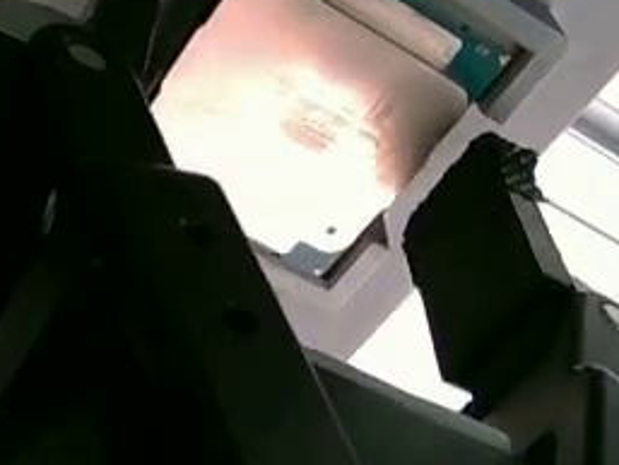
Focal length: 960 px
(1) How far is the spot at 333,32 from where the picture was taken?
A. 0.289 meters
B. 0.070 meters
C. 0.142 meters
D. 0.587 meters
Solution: C
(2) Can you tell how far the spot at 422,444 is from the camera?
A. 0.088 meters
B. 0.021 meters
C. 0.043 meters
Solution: A
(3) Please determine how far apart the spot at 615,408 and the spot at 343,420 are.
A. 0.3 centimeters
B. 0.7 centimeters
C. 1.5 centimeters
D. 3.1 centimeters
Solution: D
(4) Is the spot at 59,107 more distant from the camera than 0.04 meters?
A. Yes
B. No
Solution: A
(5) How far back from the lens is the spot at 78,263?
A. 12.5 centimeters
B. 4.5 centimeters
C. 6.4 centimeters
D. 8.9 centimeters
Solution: D
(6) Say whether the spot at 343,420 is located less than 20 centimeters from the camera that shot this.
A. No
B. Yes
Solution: B
